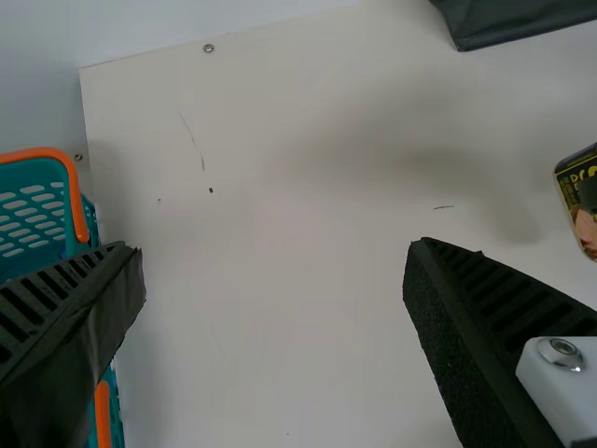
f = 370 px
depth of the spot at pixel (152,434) 32.4 centimeters
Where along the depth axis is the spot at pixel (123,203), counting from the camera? 40.6 centimeters
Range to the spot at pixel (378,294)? 36.7 centimeters
